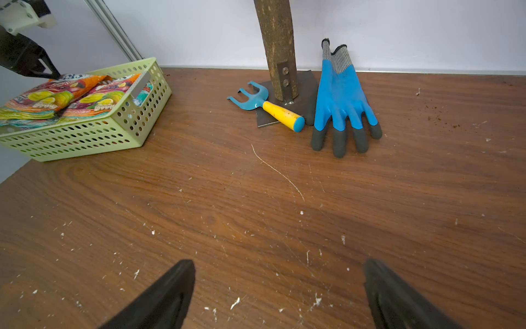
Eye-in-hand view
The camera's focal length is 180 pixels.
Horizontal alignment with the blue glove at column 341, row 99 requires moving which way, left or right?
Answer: Pretty sure it's right.
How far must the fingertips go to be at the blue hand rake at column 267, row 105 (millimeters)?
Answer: 315 mm from the fingertips.
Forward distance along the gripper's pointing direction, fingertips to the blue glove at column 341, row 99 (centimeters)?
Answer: Around 27.9 cm forward.
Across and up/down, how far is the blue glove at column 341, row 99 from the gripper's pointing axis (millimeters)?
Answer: It's 121 mm right and 40 mm up.
